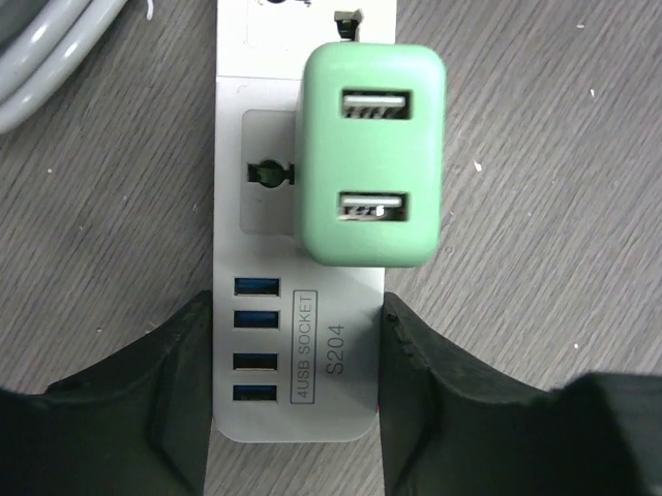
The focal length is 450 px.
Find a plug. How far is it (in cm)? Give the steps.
Pixel: (370, 113)
Opposite edges: (365, 266), (373, 44)
Size in pixels = sqrt((373 - 365)^2 + (266 - 44)^2) = 222 px
True size ≈ 3.8 cm
Depth = focal length * true size / size in pixels = 450 * 3.8 / 222 = 7.7 cm
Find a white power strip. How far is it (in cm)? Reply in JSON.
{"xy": [297, 397], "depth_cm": 12.7}
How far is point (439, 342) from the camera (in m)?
0.099
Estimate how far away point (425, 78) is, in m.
0.076
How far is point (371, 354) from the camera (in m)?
0.128
